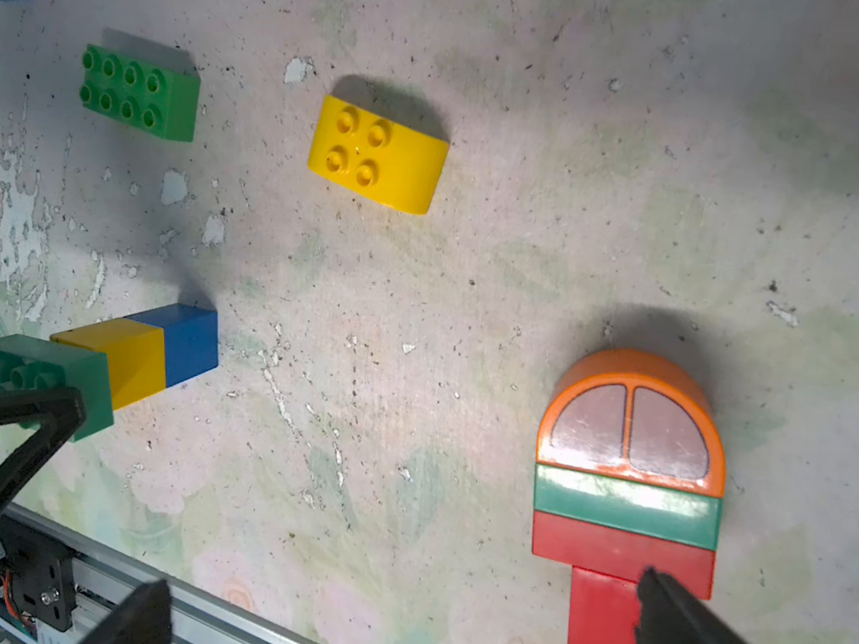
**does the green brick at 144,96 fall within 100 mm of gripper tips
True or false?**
False

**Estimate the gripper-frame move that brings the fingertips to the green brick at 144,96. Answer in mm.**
131 mm left; 55 mm up; 225 mm forward

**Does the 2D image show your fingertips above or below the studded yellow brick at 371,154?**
Below

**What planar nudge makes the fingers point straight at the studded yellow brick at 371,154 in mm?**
10 mm left; 40 mm up

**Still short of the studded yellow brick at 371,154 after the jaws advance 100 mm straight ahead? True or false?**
True

